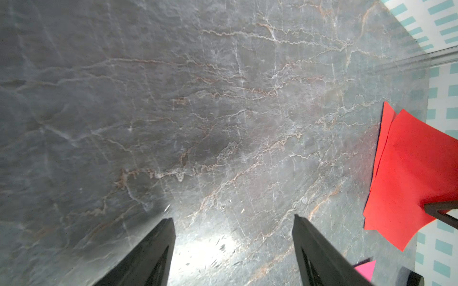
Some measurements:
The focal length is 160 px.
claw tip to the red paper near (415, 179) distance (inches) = 13.9
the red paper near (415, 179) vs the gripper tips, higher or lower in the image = higher
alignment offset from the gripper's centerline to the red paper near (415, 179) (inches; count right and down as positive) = (12.1, 3.5)
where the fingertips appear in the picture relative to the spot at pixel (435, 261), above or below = above
